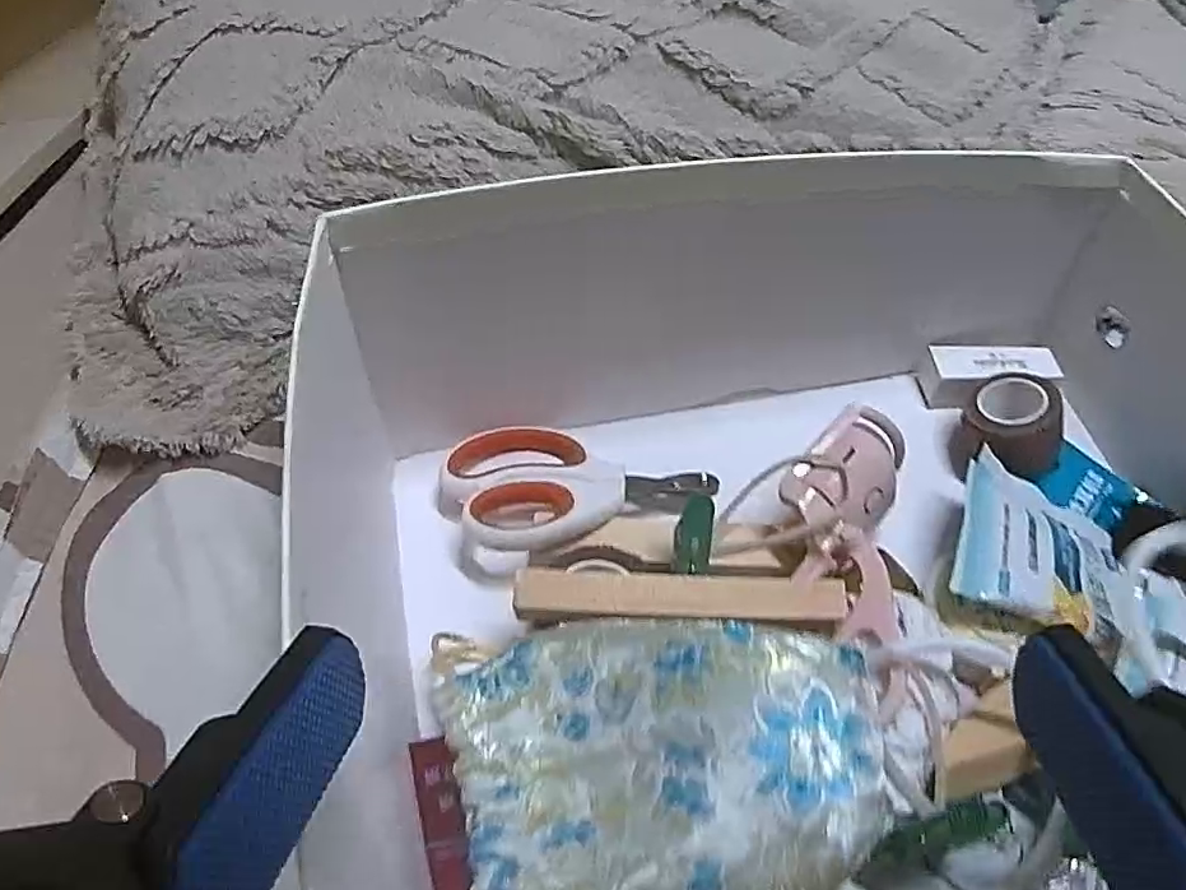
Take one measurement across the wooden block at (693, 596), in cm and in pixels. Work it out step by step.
True span ≈ 9.6 cm
Opposite edges: (515, 593), (847, 600)
Span in pixels = √((847 - 515)² + (600 - 593)²) = 332 px
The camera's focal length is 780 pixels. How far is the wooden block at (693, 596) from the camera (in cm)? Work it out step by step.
Distance = focal length · true span / span in pixels = 780 · 9.6 / 332 = 22.6 cm
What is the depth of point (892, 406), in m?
0.328
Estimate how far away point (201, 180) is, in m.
0.268
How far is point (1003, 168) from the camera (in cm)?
26.2
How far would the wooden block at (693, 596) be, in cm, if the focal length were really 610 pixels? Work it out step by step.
Distance = focal length · true span / span in pixels = 610 · 9.6 / 332 = 17.6 cm
